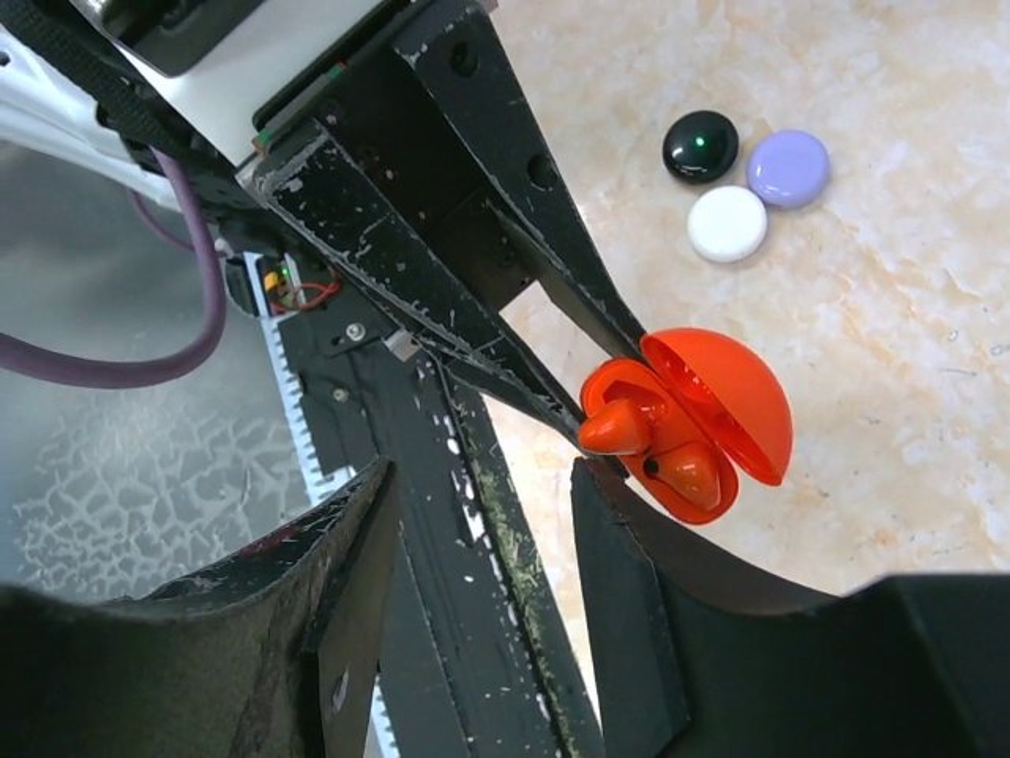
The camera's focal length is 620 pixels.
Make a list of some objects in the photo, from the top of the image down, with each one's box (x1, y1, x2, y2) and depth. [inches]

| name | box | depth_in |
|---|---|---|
| black round disc | [663, 111, 739, 185] | 15.8 |
| purple round disc | [746, 129, 830, 208] | 15.2 |
| white round disc | [688, 186, 767, 262] | 15.5 |

